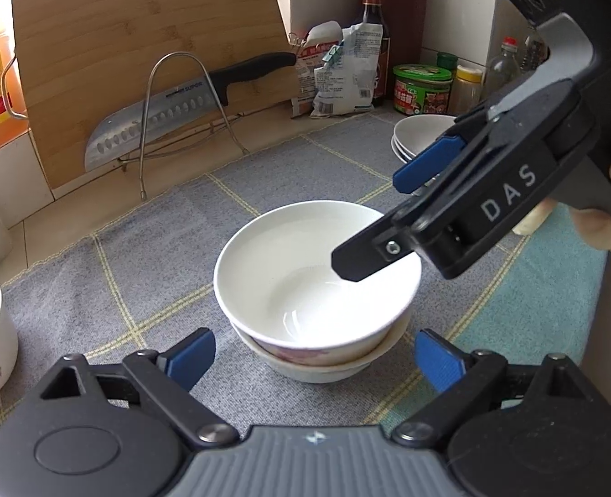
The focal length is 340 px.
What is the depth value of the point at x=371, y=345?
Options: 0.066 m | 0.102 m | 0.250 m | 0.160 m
0.160 m
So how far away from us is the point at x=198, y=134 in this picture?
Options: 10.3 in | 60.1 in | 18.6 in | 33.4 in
18.6 in
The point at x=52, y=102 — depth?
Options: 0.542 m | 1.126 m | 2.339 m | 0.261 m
0.261 m
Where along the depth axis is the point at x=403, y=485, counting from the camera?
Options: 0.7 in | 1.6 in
1.6 in
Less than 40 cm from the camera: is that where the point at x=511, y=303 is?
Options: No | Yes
Yes
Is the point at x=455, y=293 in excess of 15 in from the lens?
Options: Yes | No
No
